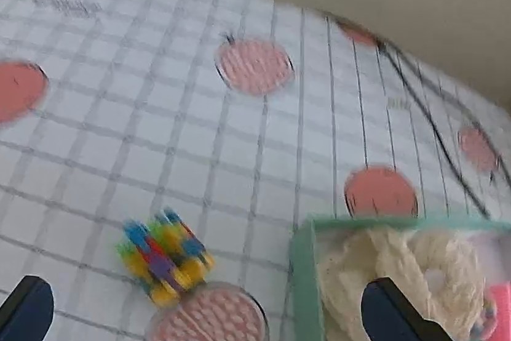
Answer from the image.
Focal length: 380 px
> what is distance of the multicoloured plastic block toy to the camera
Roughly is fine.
7 inches
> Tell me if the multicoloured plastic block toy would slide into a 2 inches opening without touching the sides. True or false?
true
